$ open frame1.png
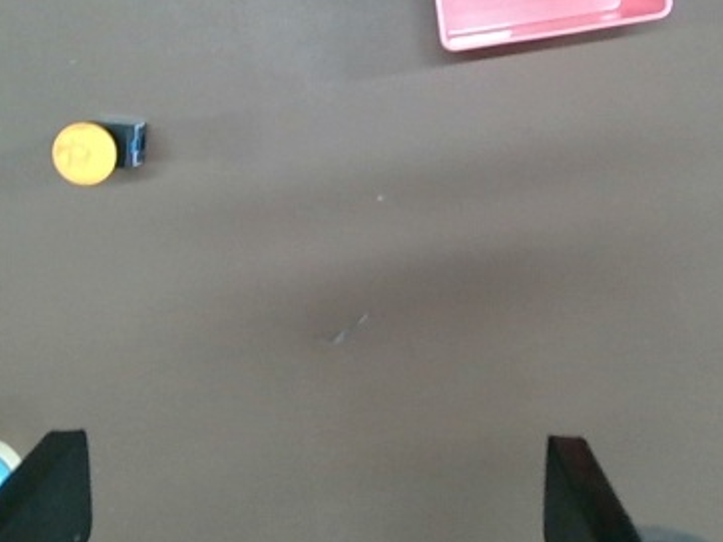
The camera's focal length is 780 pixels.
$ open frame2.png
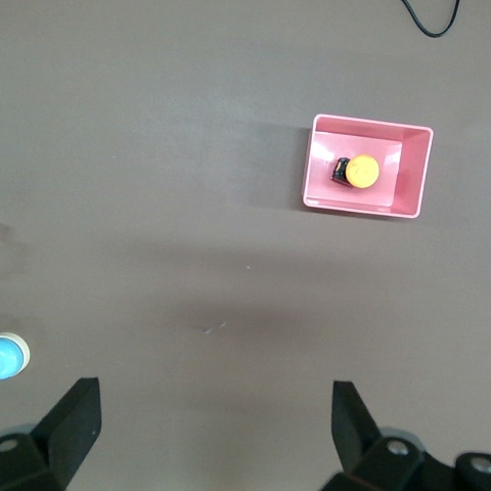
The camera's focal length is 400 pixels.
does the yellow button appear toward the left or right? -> Right.
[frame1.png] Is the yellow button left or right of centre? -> Left.
